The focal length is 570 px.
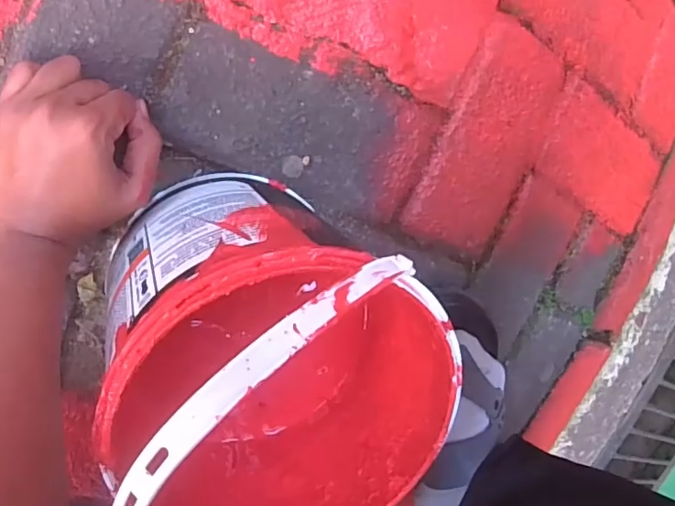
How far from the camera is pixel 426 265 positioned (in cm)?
47.9

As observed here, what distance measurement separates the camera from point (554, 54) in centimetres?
45.8

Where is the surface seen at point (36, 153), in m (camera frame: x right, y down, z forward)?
(-0.161, -0.056, 0.272)

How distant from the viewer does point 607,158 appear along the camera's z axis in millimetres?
532

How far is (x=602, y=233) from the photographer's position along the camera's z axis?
1.870 ft

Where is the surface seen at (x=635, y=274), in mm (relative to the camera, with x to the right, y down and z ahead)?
(367, 21, 624)

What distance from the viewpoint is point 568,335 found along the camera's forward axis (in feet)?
1.99

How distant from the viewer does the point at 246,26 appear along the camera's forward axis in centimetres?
34.5

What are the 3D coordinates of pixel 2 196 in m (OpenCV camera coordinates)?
(-0.191, -0.035, 0.282)

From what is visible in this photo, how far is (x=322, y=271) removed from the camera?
0.23 m

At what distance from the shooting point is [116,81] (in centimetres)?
32.5

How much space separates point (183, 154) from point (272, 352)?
8.91 inches

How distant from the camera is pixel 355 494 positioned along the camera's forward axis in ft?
1.03

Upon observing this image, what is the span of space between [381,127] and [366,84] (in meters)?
0.04
